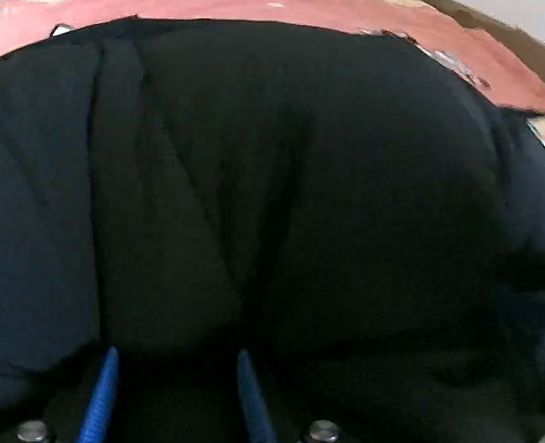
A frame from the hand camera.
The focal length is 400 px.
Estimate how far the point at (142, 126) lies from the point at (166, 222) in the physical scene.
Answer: That's roughly 36 millimeters.
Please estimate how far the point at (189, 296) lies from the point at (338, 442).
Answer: ~58 millimeters
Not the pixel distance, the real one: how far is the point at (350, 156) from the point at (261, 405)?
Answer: Estimated: 77 millimeters.
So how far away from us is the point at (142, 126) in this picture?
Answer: I'd estimate 125 millimeters.
